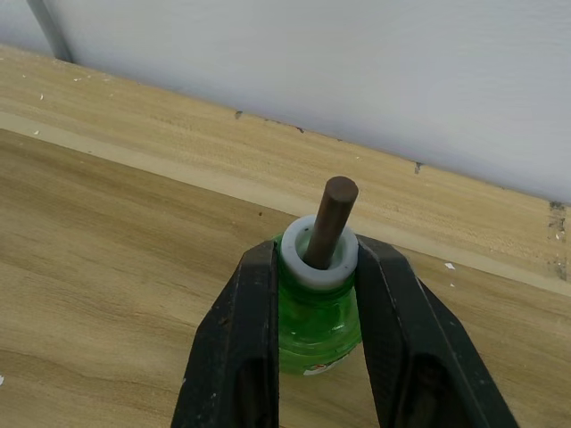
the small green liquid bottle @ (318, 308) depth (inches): 4
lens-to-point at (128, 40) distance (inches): 7
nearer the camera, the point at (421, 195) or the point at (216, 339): point at (216, 339)
